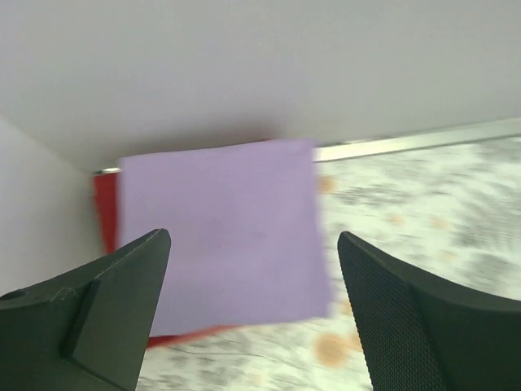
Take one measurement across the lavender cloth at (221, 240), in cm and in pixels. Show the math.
Real size ≈ 19.6 cm
Edges: (211, 149), (231, 324)
Apparent size = sqrt((231 - 211)^2 + (324 - 149)^2) = 176 px
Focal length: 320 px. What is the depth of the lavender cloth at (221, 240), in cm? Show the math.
Depth = focal length * real size / apparent size = 320 * 19.6 / 176 = 35.6 cm
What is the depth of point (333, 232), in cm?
42.5
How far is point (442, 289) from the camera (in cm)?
8.0
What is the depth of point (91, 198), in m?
0.45
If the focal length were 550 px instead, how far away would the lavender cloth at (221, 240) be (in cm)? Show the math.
Depth = focal length * real size / apparent size = 550 * 19.6 / 176 = 61.2 cm
